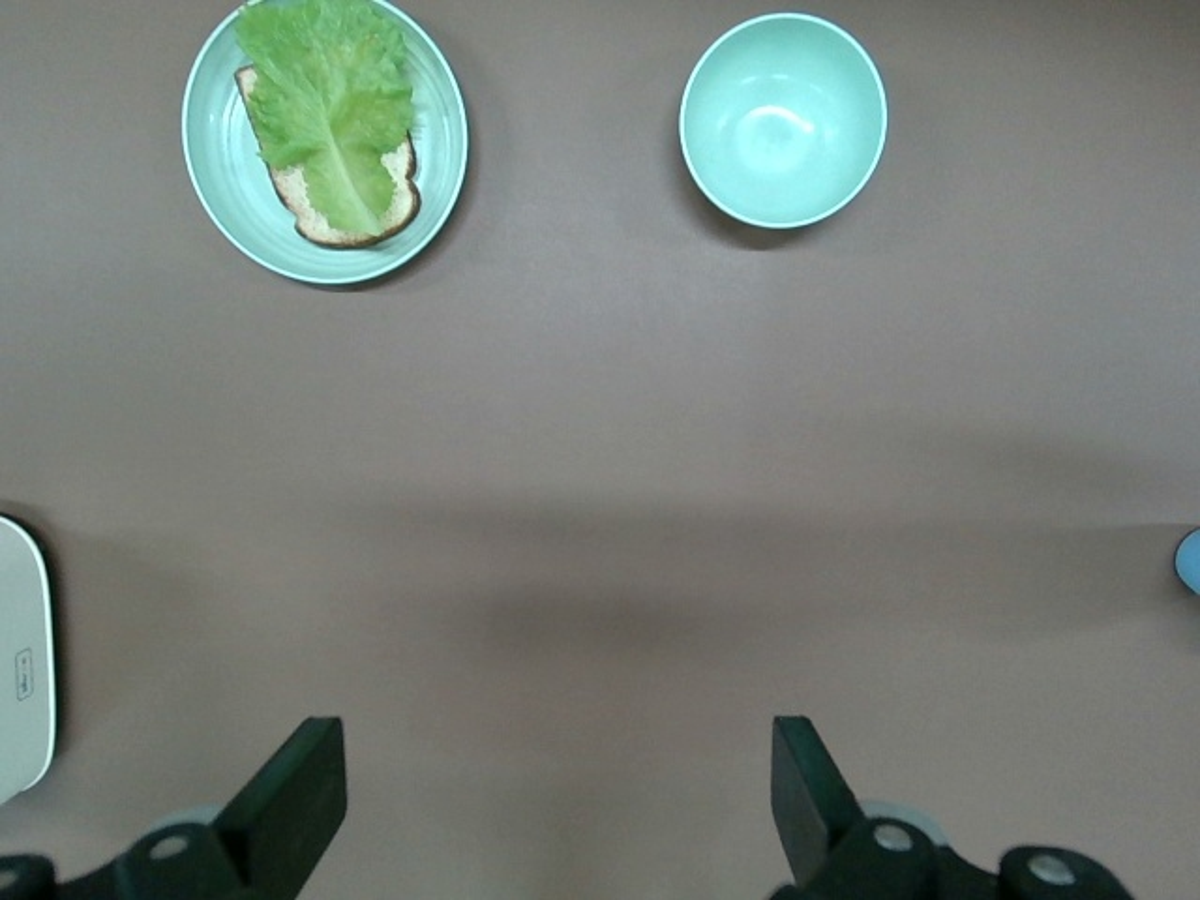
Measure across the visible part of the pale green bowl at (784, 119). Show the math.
Real size ≈ 13.7 cm
Edges: (679, 120), (887, 120)
Apparent size = 887 - 679 = 208 px
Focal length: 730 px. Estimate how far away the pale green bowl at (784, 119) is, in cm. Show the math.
Distance from the camera = focal length * real size / apparent size = 730 * 13.7 / 208 = 48.1 cm
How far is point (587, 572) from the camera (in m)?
0.574
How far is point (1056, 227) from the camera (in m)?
0.532
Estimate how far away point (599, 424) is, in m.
0.557
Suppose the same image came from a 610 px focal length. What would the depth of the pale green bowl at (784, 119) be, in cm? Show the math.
Distance from the camera = focal length * real size / apparent size = 610 * 13.7 / 208 = 40.2 cm
